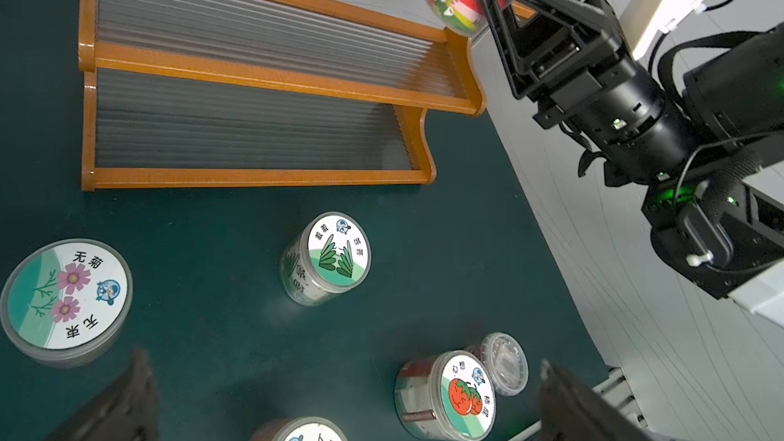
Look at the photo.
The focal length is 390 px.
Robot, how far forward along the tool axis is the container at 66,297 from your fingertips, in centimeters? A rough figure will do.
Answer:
approx. 16cm
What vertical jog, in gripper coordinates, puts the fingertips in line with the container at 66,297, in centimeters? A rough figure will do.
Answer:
13cm down
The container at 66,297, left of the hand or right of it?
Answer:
left
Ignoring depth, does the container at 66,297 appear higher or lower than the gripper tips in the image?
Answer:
higher
